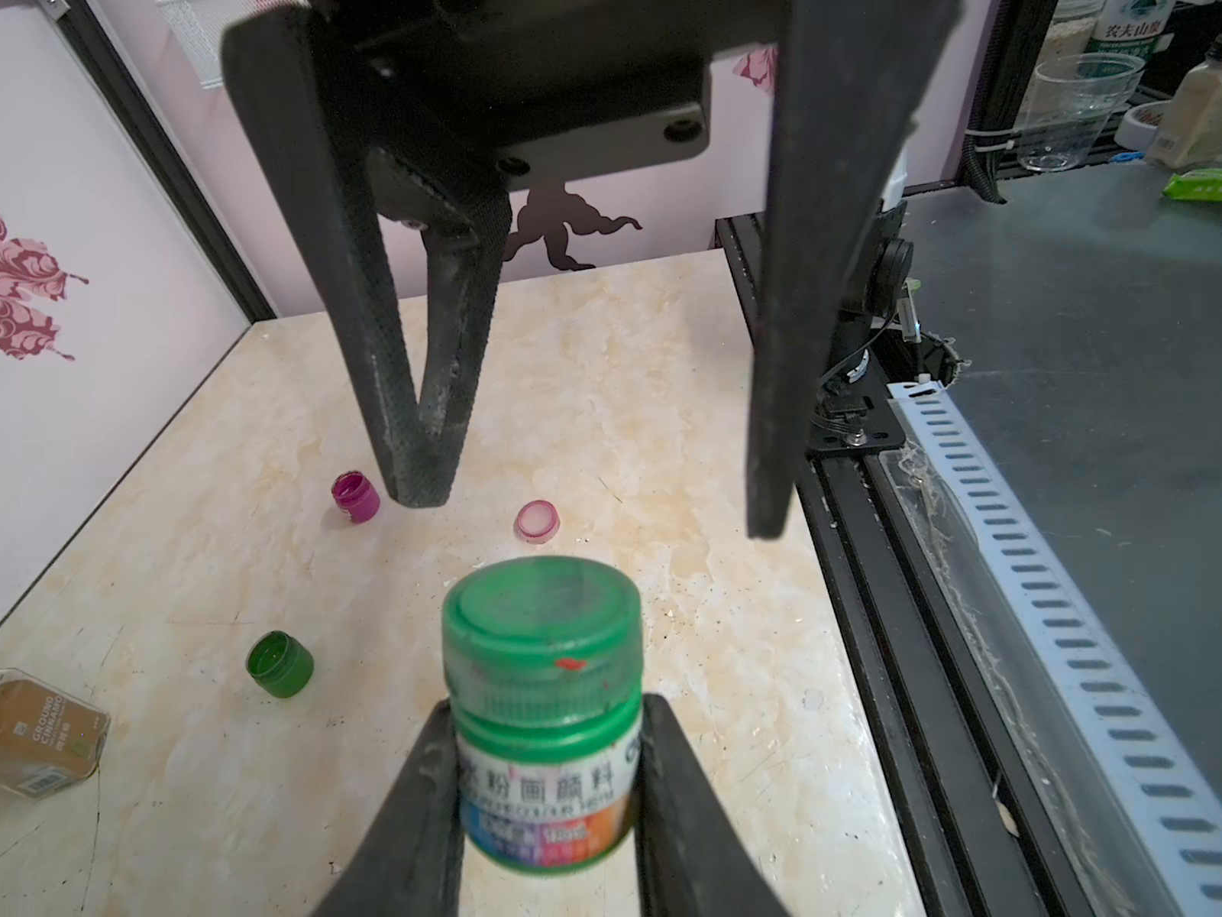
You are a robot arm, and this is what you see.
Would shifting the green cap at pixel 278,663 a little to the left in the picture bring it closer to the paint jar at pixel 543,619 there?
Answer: No.
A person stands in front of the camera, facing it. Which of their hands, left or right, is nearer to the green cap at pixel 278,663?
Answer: Right.
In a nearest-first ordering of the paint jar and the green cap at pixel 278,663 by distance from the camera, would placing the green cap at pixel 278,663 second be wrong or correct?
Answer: Correct.
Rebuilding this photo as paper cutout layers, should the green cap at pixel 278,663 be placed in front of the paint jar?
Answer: No.
